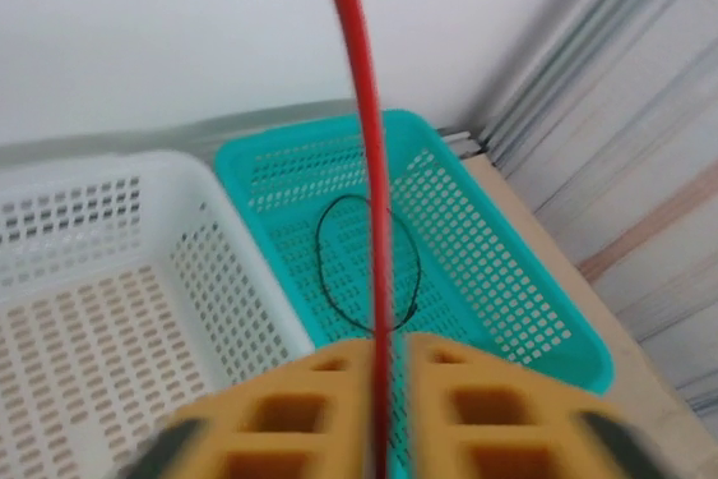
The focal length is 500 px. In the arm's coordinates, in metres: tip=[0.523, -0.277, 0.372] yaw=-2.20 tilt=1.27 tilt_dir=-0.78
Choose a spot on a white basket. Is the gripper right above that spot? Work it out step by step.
White basket: pixel (133, 299)
Where the gripper would land: below the image
Offset right in the image ≈ -0.074 m
Offset up in the image ≈ 0.176 m
Image right, in the arm's axes = (cos(yaw), sin(yaw)) = (cos(-2.20), sin(-2.20)) = (-0.589, -0.808)
Image up, in the arm's axes = (-sin(yaw), cos(yaw)) = (0.808, -0.589)
Move = offset right × image right + offset up × image up = -0.074 × (-0.589, -0.808) + 0.176 × (0.808, -0.589) = (0.186, -0.044) m
Target = tip + move = (0.523, -0.277) + (0.186, -0.044) = (0.709, -0.321) m
Length of the move = √(0.186² + (-0.044)²) = 0.191 m
Lined up (within 0.02 m)? 0.191 ≥ 0.02, so no
